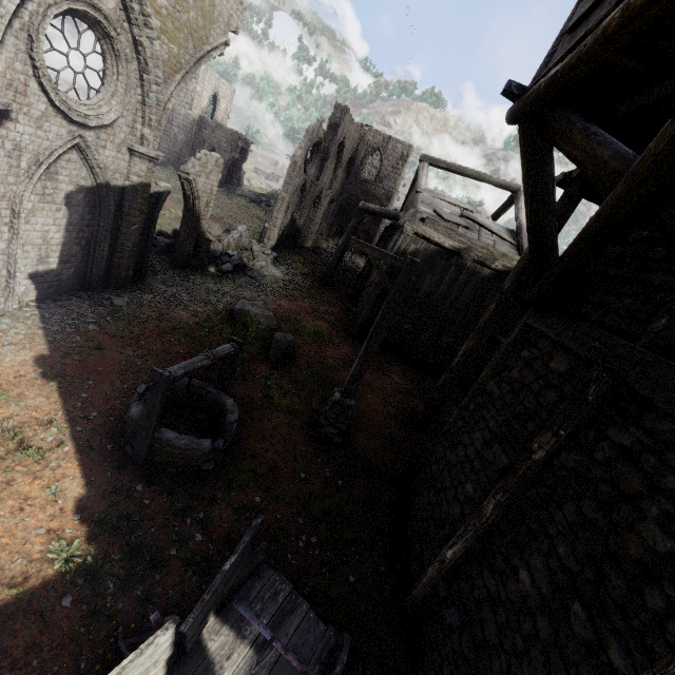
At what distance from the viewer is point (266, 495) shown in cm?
648

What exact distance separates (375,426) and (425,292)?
668cm

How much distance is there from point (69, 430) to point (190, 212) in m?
9.30

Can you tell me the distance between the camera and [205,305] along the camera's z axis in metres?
11.7

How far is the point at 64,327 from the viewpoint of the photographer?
26.8 ft

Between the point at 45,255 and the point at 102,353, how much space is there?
3.05 metres

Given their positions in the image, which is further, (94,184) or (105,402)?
(94,184)

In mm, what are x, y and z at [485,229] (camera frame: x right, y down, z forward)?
(6140, -4479, 13984)

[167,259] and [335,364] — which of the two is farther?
[167,259]

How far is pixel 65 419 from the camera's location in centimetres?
613

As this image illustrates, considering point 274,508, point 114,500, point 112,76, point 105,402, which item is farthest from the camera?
point 112,76

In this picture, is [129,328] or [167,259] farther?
[167,259]

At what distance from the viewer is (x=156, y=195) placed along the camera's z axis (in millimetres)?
10711

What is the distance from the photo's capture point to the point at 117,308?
9.66 meters

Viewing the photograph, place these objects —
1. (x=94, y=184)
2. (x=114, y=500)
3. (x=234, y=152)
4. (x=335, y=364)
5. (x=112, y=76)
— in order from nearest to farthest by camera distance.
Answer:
1. (x=114, y=500)
2. (x=112, y=76)
3. (x=94, y=184)
4. (x=335, y=364)
5. (x=234, y=152)

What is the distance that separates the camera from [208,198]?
1320 cm

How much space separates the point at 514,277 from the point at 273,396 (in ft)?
21.8

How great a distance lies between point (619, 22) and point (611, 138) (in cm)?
139

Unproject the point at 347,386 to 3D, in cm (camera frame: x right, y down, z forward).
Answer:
(24, 117, 804)

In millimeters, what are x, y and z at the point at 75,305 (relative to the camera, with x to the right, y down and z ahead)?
(-7038, -864, 9062)

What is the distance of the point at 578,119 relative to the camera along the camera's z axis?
446cm

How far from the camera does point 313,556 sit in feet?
19.2

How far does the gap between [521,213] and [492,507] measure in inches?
562
